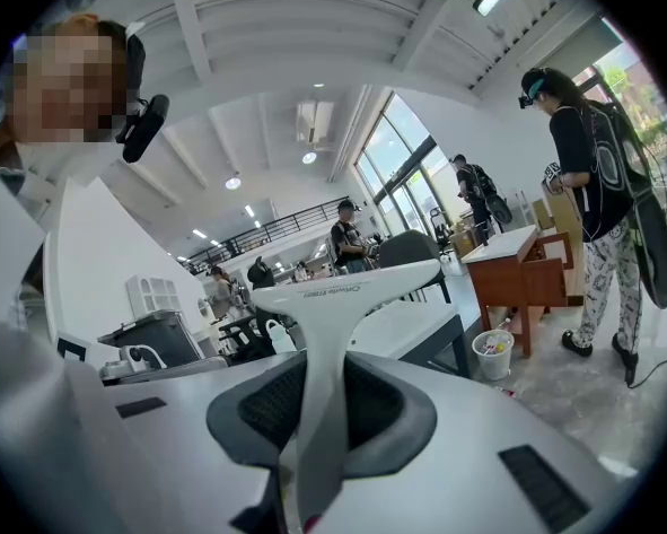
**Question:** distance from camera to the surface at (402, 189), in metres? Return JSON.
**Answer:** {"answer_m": 4.70}

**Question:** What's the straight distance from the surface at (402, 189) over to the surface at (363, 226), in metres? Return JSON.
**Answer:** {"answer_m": 1.97}

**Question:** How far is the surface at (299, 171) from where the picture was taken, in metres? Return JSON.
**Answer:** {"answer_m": 6.21}

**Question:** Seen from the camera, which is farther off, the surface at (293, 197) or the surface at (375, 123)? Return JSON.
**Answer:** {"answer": "surface at (293, 197)"}

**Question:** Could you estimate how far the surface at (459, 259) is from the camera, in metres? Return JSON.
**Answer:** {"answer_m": 2.87}

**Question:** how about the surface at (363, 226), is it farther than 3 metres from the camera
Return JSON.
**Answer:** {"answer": true}

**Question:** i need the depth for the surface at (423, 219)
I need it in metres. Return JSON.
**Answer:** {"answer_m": 4.49}

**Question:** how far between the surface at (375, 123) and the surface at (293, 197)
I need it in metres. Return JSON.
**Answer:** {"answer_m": 3.83}

